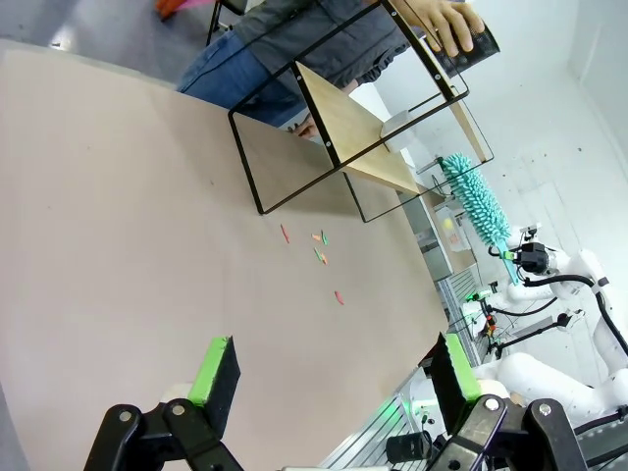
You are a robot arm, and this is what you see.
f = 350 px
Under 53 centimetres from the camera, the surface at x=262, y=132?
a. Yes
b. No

b. No

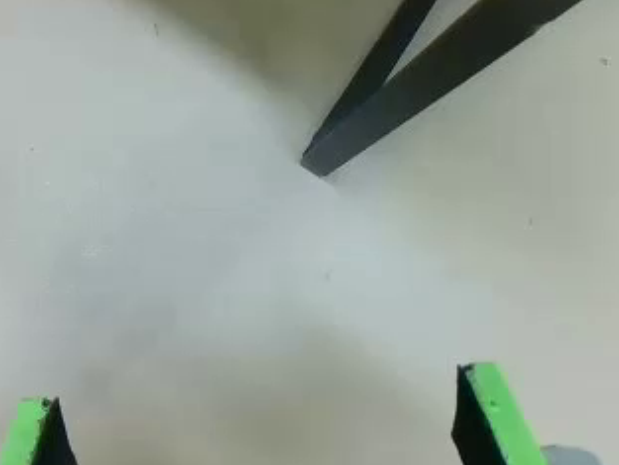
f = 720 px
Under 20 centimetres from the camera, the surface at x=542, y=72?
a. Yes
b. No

b. No

